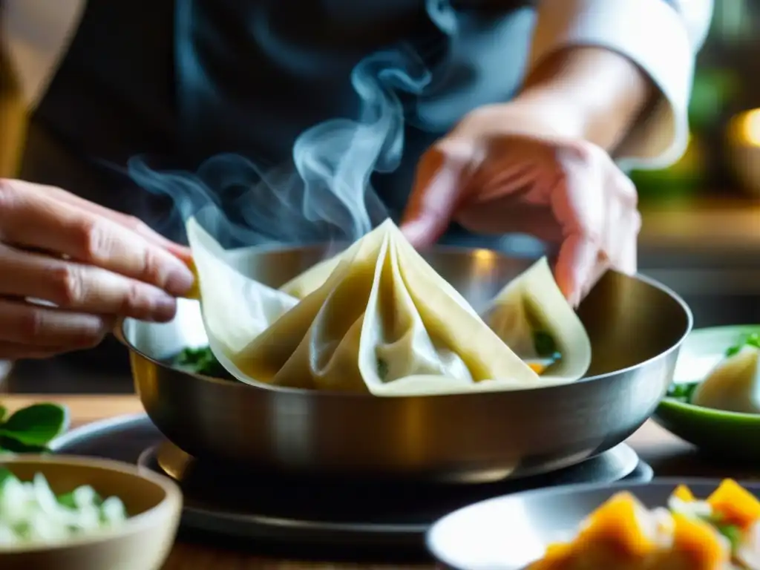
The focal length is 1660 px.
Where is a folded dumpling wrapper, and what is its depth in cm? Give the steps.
Location: (354, 326)
Endpoints: (202, 298), (570, 381)
Size in the image = √((570 − 202)² + (381 − 298)²) = 377 px
True size ≈ 17.9 cm
Distance from the camera = focal length × true size ÷ size in the image = 1660 × 17.9 ÷ 377 = 78.8 cm
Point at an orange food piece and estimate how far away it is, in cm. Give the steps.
Location: (620, 525)
Endpoints: (594, 511), (654, 544)
Size in the image = √((654 − 594)² + (544 − 511)²) = 68 px
True size ≈ 2.4 cm
Distance from the camera = focal length × true size ÷ size in the image = 1660 × 2.4 ÷ 68 = 58.6 cm
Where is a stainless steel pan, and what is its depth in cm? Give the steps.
Location: (420, 422)
Endpoints: (147, 411), (671, 373)
Size in the image = √((671 − 147)² + (411 − 373)²) = 525 px
True size ≈ 21.9 cm
Distance from the camera = focal length × true size ÷ size in the image = 1660 × 21.9 ÷ 525 = 69.2 cm
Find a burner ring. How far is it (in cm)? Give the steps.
Location: (316, 499)
Endpoints: (56, 448), (644, 480)
Size in the image = √((644 − 56)² + (480 − 448)²) = 589 px
True size ≈ 25.3 cm
Distance from the camera = focal length × true size ÷ size in the image = 1660 × 25.3 ÷ 589 = 71.3 cm
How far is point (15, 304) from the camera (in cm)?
81.9
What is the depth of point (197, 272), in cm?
81.8
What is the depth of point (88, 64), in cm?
113.1
